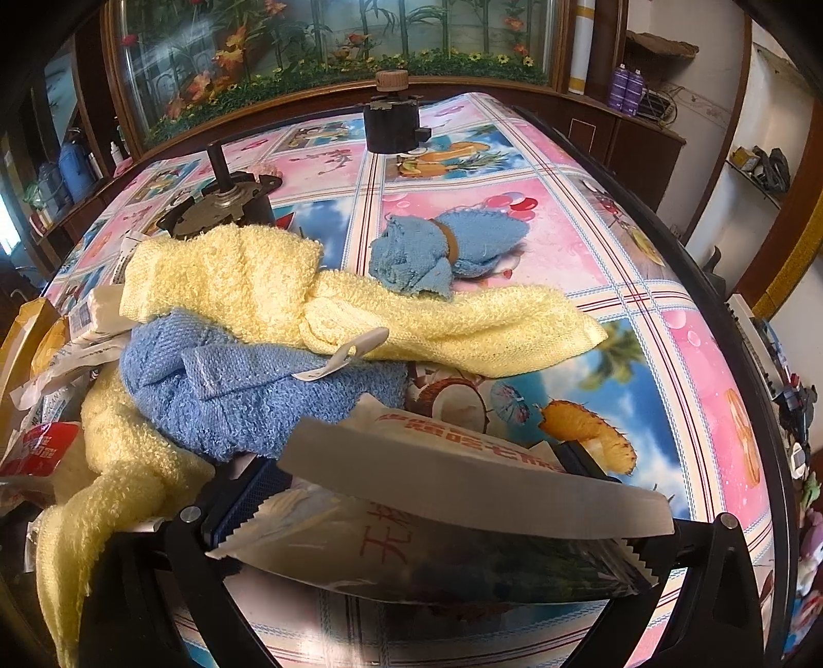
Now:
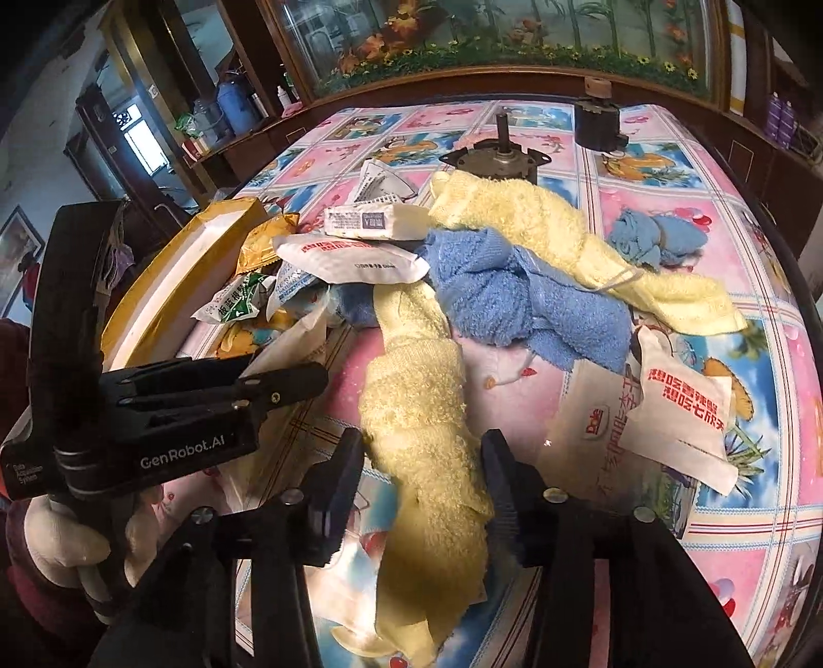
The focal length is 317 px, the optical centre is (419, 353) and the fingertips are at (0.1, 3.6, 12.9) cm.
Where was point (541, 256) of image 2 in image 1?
[246, 331]
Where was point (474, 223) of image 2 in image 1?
[162, 308]
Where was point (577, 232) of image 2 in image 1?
[296, 278]
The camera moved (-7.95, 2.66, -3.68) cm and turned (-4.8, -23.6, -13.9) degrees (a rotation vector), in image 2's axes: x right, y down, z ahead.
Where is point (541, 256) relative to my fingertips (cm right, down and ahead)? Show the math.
In image 1: (246, 331)
Lens distortion: too large to triangulate
Depth ~ 15.8 cm
Right of the camera ~ 6.6 cm
Down from the camera ~ -5.3 cm
From the fingertips = (right, down, depth) - fingertips = (6.6, -5.3, 15.8) - (0.1, 3.6, 12.9) = (6.5, -8.9, 2.9) cm
Would closing now pinch that exact spot? no
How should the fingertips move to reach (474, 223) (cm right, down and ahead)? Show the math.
In image 1: (162, 308)
Lens distortion: too large to triangulate
Depth ~ 15.7 cm
Right of the camera ~ 2.9 cm
Down from the camera ~ -6.9 cm
From the fingertips = (right, down, depth) - fingertips = (2.9, -6.9, 15.7) - (0.1, 3.6, 12.9) = (2.8, -10.5, 2.8) cm
Would closing now pinch that exact spot? no
